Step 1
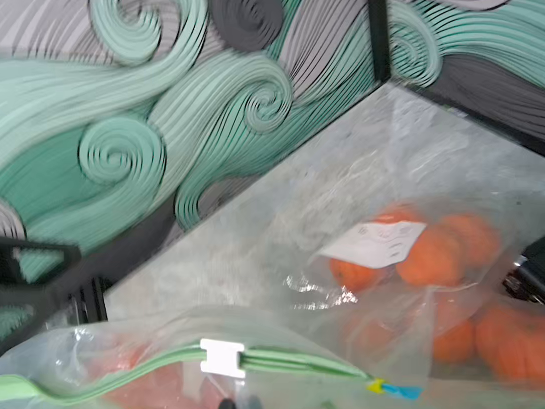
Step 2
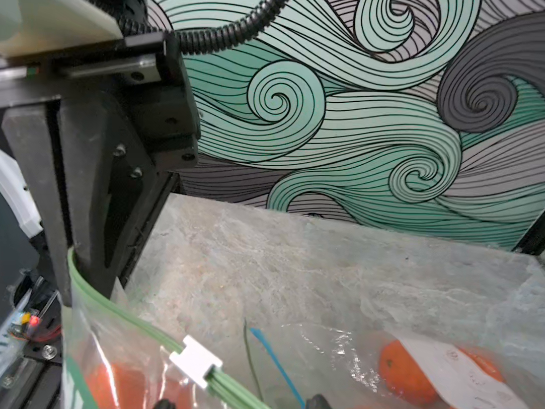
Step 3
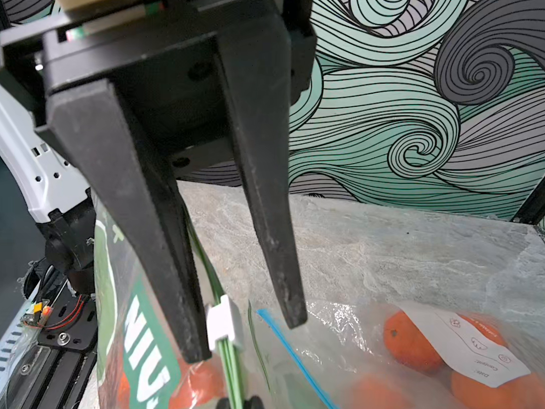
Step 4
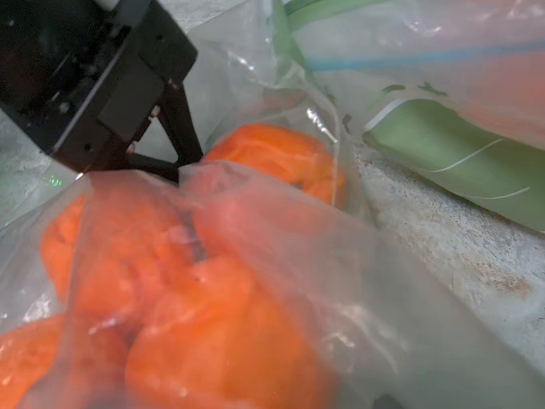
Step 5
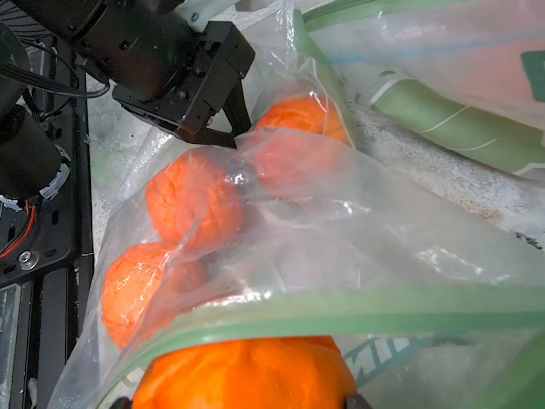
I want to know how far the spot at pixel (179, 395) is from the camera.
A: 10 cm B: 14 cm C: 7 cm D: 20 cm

C

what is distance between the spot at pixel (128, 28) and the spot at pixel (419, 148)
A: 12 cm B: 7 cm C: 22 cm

C

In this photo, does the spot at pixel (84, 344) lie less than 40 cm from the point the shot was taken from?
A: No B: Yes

B

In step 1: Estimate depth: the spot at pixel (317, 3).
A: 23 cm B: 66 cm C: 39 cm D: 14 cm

B

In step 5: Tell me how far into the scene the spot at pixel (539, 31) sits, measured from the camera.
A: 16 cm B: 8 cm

A

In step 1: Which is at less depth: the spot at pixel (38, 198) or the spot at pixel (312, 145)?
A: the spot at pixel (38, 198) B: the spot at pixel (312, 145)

A

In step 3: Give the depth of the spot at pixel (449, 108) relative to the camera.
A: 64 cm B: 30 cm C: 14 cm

A

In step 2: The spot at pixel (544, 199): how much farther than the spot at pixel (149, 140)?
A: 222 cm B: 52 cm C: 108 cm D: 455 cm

B

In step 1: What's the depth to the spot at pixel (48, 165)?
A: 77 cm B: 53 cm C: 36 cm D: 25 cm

B

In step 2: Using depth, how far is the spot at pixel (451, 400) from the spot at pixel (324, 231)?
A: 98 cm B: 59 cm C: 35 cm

C

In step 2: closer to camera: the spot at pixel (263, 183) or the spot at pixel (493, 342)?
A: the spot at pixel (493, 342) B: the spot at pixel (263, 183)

A

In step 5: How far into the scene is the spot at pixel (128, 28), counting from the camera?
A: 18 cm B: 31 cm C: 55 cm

A

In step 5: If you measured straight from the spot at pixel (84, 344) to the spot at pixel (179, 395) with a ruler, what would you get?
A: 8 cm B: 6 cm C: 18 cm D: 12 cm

C

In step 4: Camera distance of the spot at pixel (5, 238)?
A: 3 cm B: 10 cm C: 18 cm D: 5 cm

C

